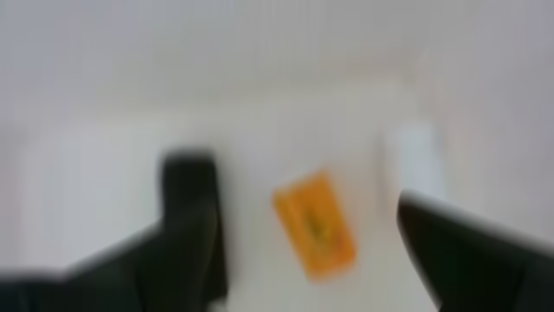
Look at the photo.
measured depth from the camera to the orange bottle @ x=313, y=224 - 20 cm
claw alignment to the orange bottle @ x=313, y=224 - right 1 cm, down 6 cm
